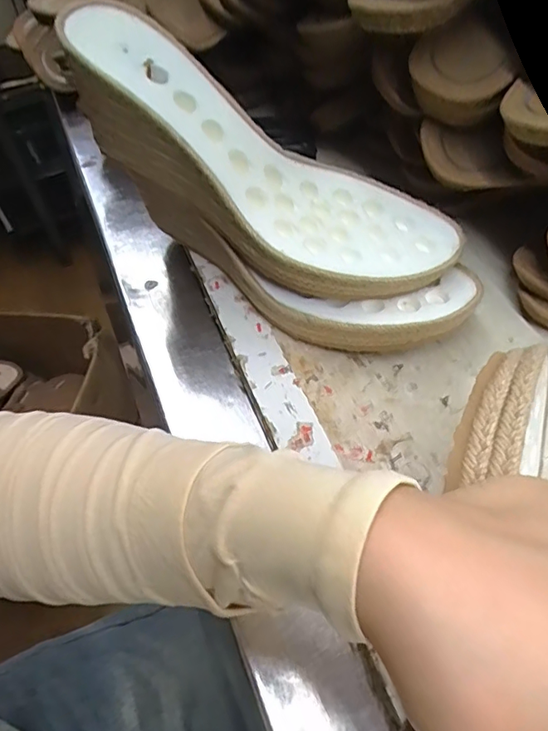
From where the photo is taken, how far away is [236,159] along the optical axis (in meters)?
0.297

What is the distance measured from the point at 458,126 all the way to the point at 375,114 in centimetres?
9.6

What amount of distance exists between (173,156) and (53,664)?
1.233 feet

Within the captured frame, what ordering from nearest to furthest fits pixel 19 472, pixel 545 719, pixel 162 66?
pixel 545 719, pixel 19 472, pixel 162 66

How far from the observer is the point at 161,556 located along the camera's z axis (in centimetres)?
16.2

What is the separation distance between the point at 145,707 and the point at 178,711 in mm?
26

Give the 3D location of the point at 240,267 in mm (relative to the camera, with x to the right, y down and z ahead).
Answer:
(-21, -60, 326)

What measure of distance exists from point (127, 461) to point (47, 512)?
1.36 inches

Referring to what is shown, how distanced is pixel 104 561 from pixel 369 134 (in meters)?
0.365

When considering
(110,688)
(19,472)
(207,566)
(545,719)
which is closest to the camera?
(545,719)

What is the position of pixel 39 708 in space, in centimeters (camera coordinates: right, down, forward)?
(-16.0, 23.4, 36.1)

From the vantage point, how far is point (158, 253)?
0.408 meters

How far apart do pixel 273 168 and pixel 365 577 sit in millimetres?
250

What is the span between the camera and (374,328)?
29.1 cm

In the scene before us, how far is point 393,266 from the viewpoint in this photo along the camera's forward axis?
0.294m

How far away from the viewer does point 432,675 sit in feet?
0.379

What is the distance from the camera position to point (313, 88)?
1.338 feet

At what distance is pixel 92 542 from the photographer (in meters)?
0.176

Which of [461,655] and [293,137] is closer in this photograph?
[461,655]

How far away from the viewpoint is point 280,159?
0.310m

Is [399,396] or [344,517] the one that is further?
[399,396]

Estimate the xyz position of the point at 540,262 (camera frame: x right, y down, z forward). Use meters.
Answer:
(0.161, -0.063, 0.320)

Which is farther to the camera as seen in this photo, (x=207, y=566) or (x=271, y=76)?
(x=271, y=76)
